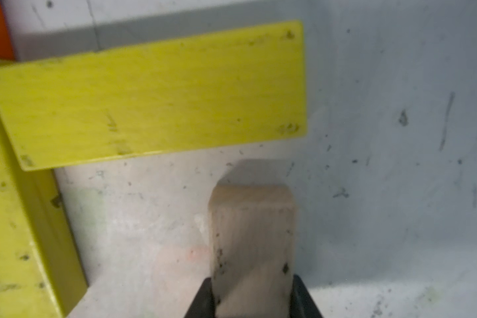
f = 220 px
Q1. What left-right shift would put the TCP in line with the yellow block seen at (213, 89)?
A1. 1.0 cm left

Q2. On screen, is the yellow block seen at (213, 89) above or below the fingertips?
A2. above

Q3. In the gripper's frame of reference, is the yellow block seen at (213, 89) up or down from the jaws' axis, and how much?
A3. 7.6 cm up

